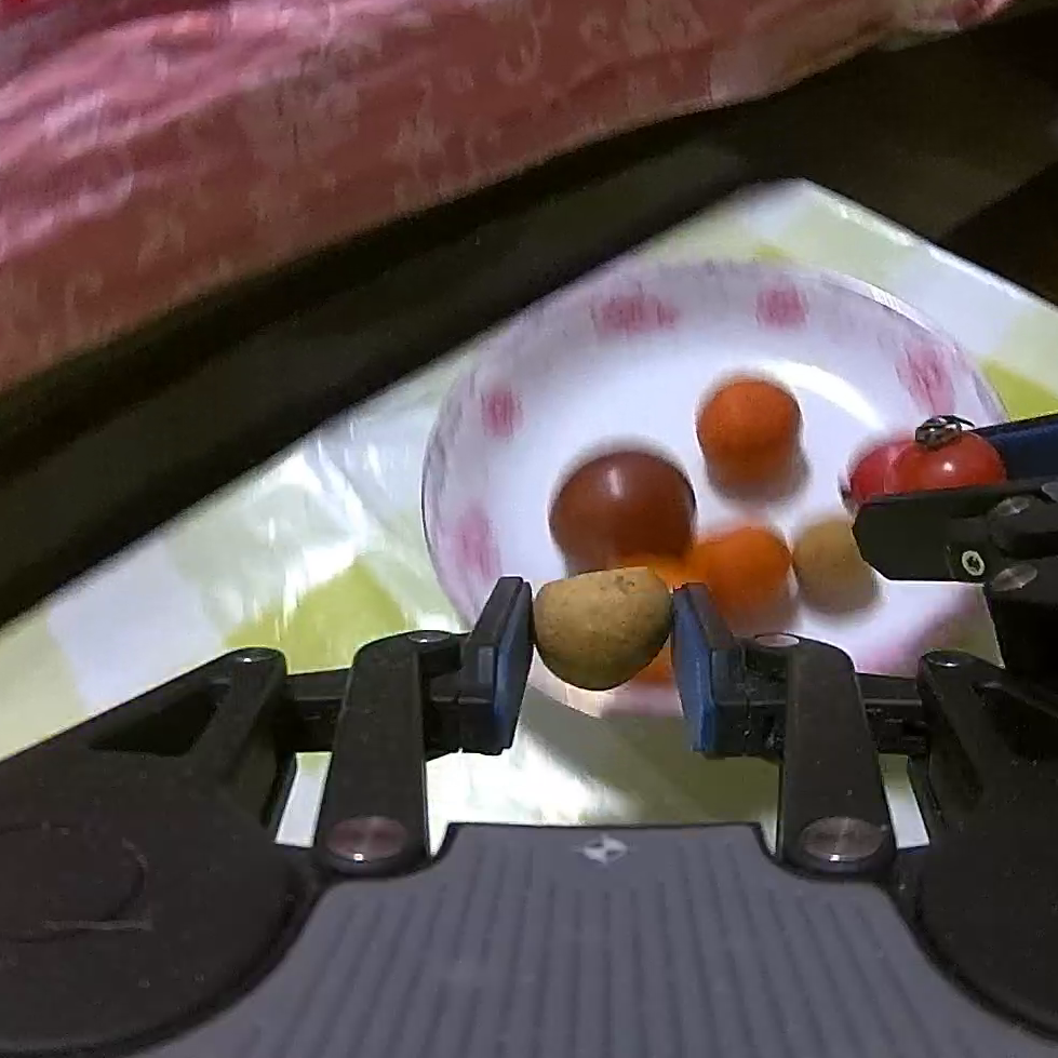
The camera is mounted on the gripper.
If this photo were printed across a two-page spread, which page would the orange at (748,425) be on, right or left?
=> Right.
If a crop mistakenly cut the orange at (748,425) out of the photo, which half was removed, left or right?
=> Right.
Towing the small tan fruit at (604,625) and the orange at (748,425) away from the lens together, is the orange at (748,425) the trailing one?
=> No.
